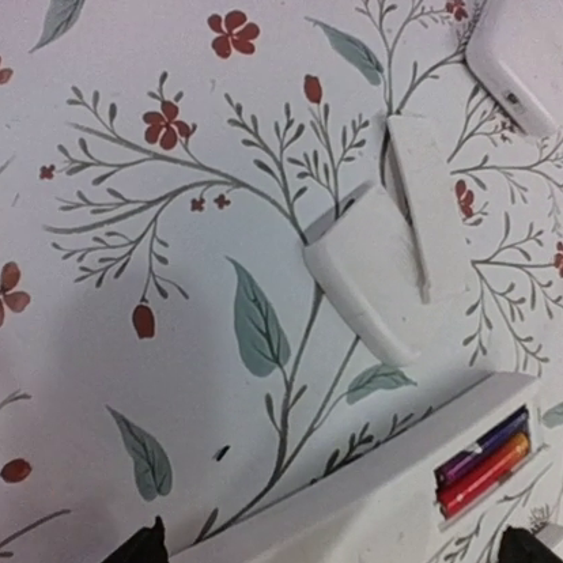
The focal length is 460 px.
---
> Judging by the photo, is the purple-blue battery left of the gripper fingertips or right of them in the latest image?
right
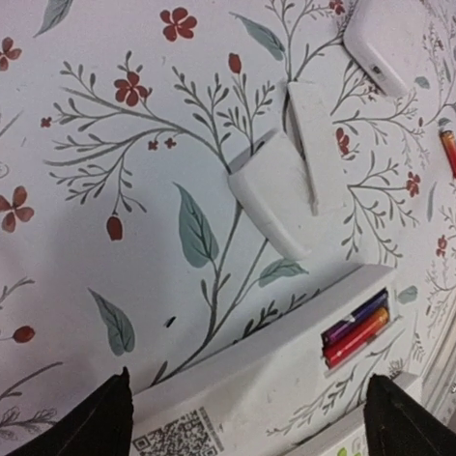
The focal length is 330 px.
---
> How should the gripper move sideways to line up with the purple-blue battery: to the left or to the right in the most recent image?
right
